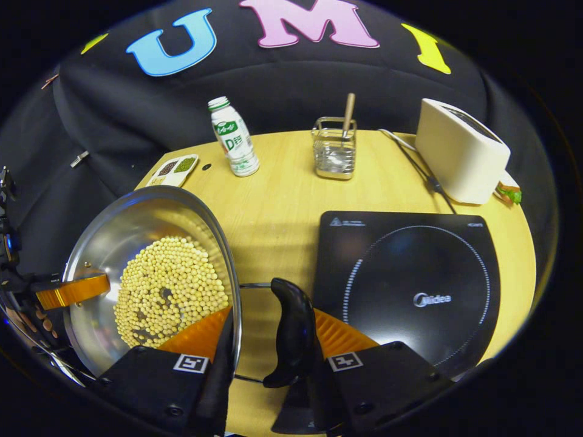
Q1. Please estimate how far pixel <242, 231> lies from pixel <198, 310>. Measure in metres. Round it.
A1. The direct distance between pixel <242, 231> and pixel <198, 310> works out to 0.19 metres.

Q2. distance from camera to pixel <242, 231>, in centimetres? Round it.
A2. The depth of pixel <242, 231> is 33 centimetres.

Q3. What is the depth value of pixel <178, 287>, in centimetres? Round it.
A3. Pixel <178, 287> sits 18 centimetres from the camera.

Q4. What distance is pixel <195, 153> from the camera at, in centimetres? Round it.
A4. Pixel <195, 153> has a depth from the camera of 58 centimetres.

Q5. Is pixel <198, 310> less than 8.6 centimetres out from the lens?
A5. No

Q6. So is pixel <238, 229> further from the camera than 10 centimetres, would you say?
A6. Yes

